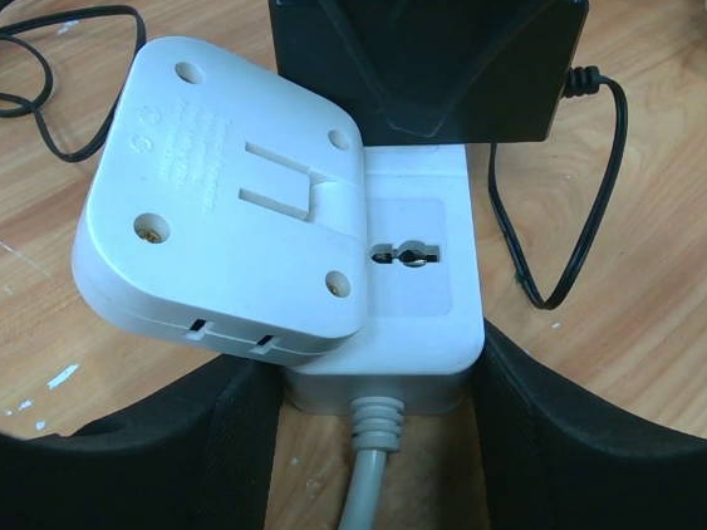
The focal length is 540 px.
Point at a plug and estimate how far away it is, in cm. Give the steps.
Pixel: (222, 243)
Edge pixels: (99, 164), (367, 252)
Apparent span = sqrt((367 - 99)^2 + (252 - 164)^2) = 282 px
True span ≈ 5.3 cm
Depth = focal length * true span / apparent span = 540 * 5.3 / 282 = 10.1 cm
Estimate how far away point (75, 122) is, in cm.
19.3
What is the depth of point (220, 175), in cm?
10.4
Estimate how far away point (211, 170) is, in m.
0.103
